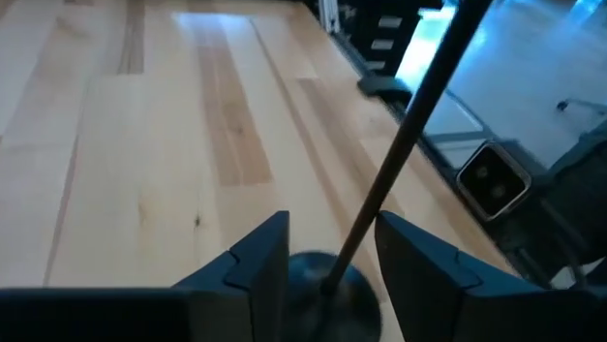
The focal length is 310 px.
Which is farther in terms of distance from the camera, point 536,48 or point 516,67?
point 536,48

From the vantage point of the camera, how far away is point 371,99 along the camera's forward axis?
0.346m

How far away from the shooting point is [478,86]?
2.345m

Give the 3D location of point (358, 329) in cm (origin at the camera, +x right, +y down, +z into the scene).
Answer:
(2.7, 7.8, 15.2)

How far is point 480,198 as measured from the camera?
226 mm

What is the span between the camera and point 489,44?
3.035 metres

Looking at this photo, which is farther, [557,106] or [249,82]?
[557,106]

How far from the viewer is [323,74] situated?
369mm

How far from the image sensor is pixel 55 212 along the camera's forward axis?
0.191 m

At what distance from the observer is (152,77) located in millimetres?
308

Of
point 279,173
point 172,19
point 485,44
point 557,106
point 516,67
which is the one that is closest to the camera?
point 279,173

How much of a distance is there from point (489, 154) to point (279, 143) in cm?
16.0

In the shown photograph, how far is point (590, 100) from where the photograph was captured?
252.3cm

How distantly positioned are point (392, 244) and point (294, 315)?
0.084 metres

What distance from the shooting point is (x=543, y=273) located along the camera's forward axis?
0.684ft

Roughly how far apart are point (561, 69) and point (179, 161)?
377.9 cm

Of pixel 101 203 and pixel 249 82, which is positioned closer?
pixel 101 203

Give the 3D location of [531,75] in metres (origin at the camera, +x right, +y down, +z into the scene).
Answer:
(1.963, -0.823, 2.656)

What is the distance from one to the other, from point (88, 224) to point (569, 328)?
22.3 cm

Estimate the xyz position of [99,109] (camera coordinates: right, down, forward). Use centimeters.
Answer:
(-17.1, -5.1, 26.2)

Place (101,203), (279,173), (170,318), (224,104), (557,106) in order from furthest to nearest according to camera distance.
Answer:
(557,106)
(224,104)
(279,173)
(101,203)
(170,318)

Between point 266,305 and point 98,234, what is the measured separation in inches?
6.35

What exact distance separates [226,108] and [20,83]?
0.173 meters
